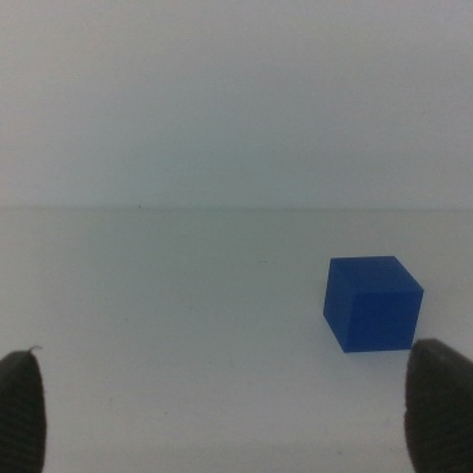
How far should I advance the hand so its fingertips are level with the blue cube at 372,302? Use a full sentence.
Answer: Along where the gripper points, the separation between its tips and the blue cube at 372,302 is 26.8 cm.
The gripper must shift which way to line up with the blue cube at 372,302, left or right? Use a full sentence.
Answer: With respect to the fingers, the blue cube at 372,302 is located on the right.
